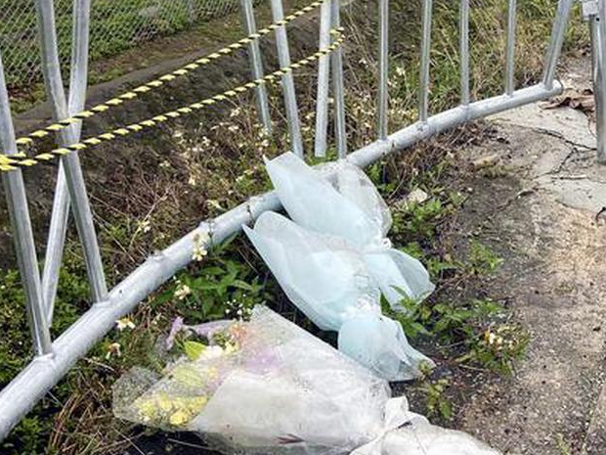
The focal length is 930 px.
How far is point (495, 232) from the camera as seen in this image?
10.6 ft

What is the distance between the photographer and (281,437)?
83.1 inches

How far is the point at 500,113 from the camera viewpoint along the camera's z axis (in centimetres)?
431

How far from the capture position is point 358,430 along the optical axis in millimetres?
2121

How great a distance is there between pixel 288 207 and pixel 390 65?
1842 millimetres

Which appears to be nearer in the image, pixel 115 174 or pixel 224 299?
pixel 224 299

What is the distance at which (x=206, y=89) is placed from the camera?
12.2 ft

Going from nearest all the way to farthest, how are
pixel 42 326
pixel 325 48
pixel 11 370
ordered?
pixel 42 326 < pixel 11 370 < pixel 325 48

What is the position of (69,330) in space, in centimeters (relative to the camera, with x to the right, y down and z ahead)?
(-55, 24, 218)

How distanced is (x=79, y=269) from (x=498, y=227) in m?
1.43

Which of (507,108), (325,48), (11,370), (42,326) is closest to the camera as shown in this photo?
(42,326)

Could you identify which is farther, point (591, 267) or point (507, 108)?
point (507, 108)

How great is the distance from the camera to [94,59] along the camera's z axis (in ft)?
12.6

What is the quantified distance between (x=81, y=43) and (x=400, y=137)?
1490 mm

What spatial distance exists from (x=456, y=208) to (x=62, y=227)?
62.4 inches

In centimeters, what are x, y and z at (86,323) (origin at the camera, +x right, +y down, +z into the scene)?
(-52, 23, 222)

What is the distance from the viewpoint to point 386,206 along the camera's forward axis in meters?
3.07

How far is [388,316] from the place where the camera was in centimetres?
263

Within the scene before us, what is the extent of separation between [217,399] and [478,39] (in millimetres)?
3270

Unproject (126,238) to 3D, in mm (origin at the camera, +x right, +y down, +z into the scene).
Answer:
(-558, 34, 2939)

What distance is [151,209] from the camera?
298 cm

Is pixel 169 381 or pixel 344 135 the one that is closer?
pixel 169 381

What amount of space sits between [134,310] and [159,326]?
8 cm
